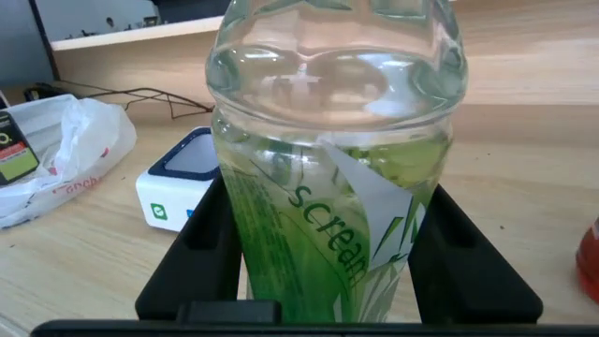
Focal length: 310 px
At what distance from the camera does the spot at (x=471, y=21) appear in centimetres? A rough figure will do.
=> Roughly 43 centimetres from the viewpoint.
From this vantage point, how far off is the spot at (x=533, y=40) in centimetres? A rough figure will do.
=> About 41 centimetres.
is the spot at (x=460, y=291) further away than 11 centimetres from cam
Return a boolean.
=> false
